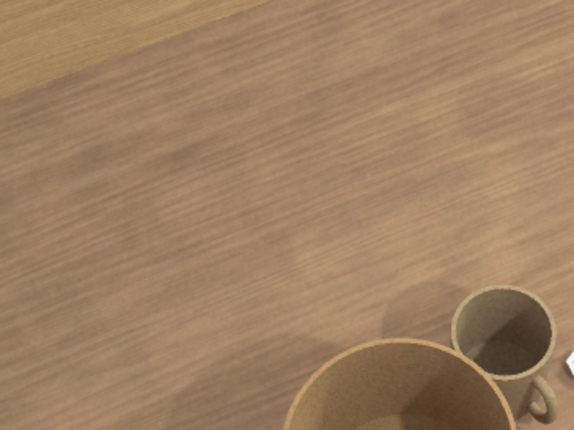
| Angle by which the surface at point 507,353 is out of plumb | 90° |
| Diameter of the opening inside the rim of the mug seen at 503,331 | 8 cm |
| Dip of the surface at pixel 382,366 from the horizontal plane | 89° |
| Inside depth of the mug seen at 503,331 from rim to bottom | 10 cm |
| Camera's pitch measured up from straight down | 32° |
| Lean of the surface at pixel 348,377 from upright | 1° |
